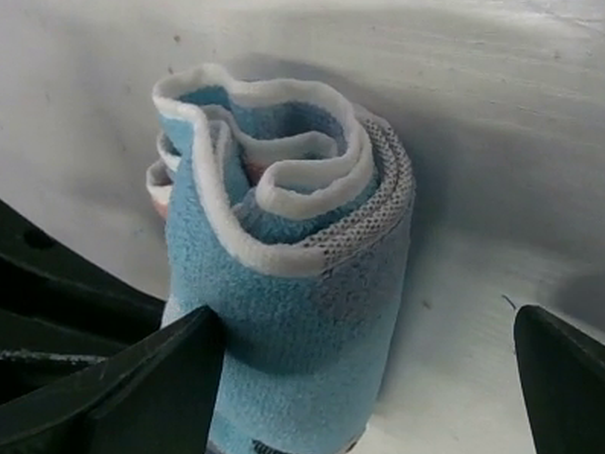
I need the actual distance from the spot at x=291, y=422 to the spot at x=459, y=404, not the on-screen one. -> Around 2.6in, point to point.
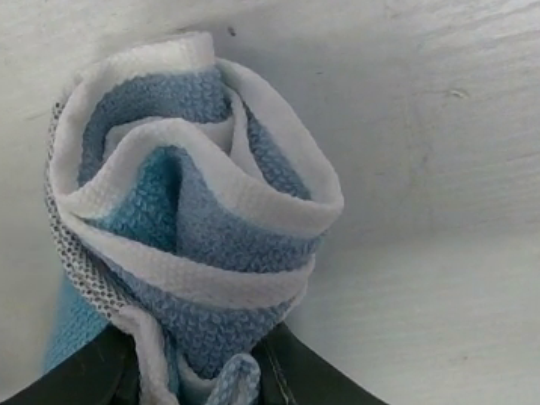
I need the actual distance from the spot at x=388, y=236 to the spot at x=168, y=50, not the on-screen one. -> Around 2.9in, point to point.
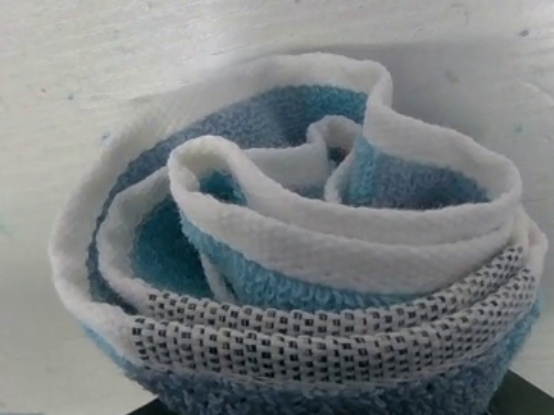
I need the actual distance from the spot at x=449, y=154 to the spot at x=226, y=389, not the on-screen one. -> Around 2.1in, point to point.
